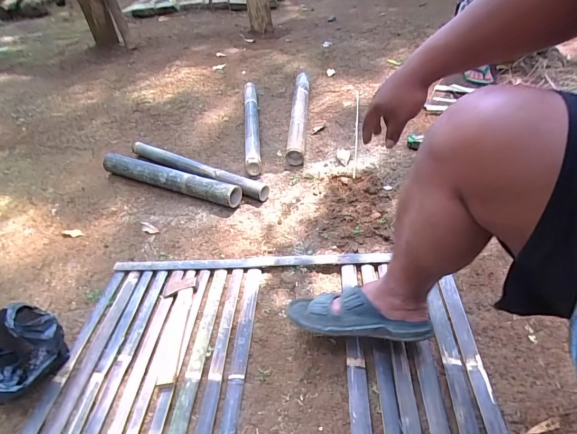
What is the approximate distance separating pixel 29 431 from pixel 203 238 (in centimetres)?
56.9

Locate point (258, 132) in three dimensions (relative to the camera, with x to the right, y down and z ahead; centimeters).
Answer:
(-12.2, -34.4, 144.0)

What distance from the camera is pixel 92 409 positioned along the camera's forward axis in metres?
0.693

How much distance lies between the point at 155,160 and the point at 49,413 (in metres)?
0.906

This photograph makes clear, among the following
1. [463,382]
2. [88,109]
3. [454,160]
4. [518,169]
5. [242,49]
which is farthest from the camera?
[242,49]

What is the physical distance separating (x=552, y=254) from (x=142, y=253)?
965 millimetres

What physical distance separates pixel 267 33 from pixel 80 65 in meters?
1.285

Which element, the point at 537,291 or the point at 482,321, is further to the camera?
the point at 482,321

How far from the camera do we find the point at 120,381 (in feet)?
2.399

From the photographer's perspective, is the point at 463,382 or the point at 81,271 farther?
the point at 81,271

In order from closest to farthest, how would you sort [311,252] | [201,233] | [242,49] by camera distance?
[311,252]
[201,233]
[242,49]

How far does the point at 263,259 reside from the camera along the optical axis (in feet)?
3.085

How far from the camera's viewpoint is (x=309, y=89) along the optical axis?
1.717 metres

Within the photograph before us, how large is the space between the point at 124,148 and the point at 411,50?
1.658m

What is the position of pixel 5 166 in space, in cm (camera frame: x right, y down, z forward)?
(-117.5, -20.7, 146.1)

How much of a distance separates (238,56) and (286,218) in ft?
4.856

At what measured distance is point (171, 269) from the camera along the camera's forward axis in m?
0.959

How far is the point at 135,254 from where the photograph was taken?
103.1 centimetres

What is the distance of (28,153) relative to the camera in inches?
59.48

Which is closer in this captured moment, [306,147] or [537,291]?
[537,291]

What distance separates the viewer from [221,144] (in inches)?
57.05

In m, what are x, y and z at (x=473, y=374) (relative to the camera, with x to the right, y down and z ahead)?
(0.356, 0.304, 0.679)

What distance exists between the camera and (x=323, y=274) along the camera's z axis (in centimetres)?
90.5
